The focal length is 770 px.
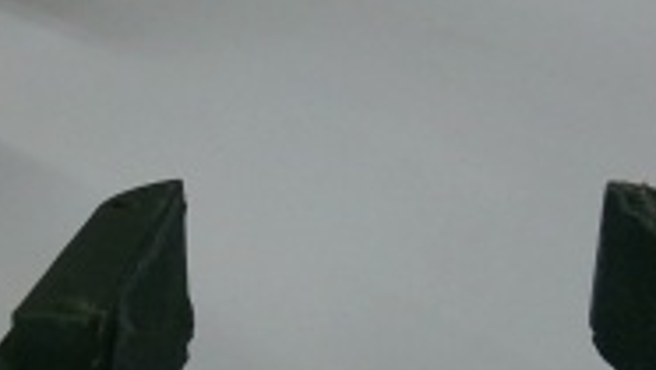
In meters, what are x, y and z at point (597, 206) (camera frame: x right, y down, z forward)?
(0.084, 0.007, 0.238)

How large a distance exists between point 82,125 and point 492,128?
14.2 centimetres

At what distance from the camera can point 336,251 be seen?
22.6 centimetres

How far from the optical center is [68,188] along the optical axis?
24.7 centimetres

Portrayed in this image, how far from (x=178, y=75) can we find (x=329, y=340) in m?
0.13

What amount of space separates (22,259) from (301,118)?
0.10 metres

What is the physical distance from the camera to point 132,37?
30.8 centimetres

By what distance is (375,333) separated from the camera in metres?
0.21

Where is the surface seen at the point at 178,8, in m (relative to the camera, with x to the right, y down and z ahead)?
(-0.063, -0.074, 0.323)

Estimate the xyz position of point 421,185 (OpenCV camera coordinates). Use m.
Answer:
(0.030, 0.000, 0.246)

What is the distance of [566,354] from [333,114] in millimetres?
116

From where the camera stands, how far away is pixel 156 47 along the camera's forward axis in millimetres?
302

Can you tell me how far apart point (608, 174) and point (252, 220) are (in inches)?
4.54

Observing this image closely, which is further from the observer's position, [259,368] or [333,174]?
[333,174]

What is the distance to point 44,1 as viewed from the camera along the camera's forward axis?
0.33 m

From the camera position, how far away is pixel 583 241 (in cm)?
22.8

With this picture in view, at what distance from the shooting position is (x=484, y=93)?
0.28 meters

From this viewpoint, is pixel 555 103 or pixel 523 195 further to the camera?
pixel 555 103

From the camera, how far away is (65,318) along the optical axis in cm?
6.8

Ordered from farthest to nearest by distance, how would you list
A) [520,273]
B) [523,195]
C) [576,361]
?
[523,195], [520,273], [576,361]

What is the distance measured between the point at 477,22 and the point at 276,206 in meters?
0.13

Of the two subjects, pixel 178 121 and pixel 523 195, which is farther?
pixel 178 121

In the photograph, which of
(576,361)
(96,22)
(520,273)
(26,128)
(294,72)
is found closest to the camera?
(576,361)
